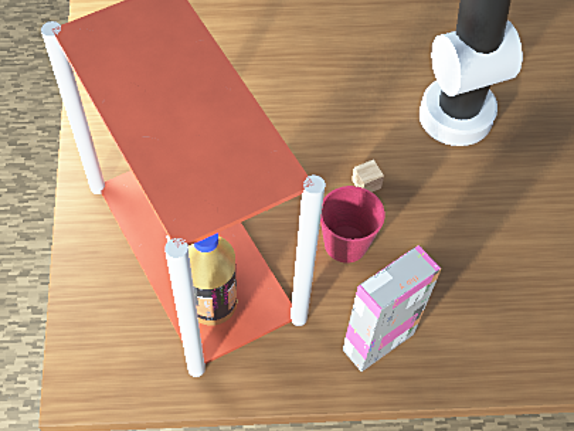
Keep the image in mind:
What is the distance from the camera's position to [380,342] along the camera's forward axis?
1.014 metres

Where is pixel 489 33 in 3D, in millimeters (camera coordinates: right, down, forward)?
(258, -231, 1113)

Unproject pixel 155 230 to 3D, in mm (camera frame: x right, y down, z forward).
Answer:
(-183, 21, 1159)

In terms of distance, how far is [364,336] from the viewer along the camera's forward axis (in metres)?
0.990

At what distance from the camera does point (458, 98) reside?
1.206m

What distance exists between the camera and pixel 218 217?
813mm

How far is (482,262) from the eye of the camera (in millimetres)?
1157

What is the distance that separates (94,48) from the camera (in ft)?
3.025

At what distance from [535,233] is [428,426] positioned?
0.896 meters

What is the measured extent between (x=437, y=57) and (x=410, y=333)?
0.385 m

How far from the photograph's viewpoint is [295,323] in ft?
3.593

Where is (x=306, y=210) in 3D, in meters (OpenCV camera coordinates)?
(0.020, -0.005, 0.860)

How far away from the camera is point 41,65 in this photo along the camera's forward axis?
8.171ft

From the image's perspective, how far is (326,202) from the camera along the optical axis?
3.651ft

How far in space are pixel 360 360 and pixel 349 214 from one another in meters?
0.214
